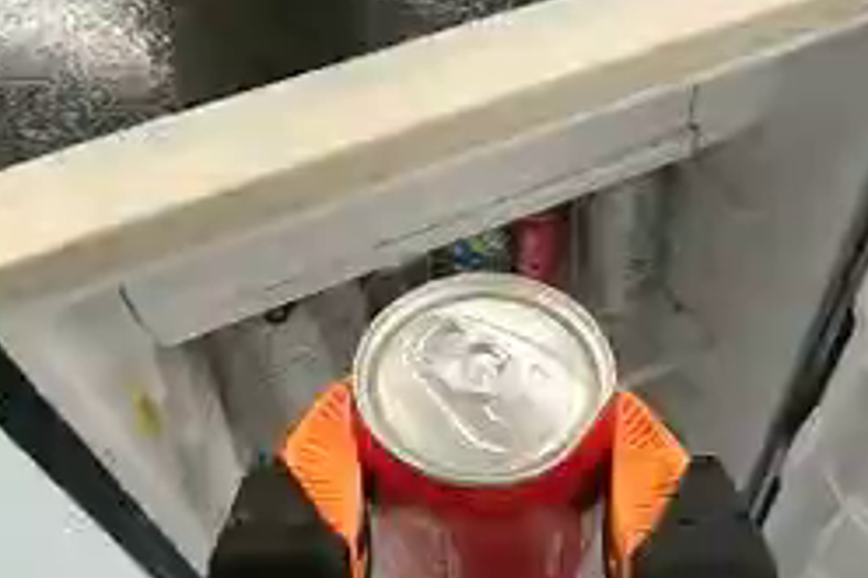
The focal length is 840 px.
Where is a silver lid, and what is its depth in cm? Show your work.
Pixel: (481, 373)
Endpoints: (355, 378), (614, 378)
Apparent span = 614 - 355 = 259 px
Physical span ~ 5.3 cm
Distance = focal length * physical span / apparent span = 840 * 5.3 / 259 = 17.2 cm
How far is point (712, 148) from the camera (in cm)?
58.7
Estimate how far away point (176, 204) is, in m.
0.284
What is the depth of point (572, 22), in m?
0.335
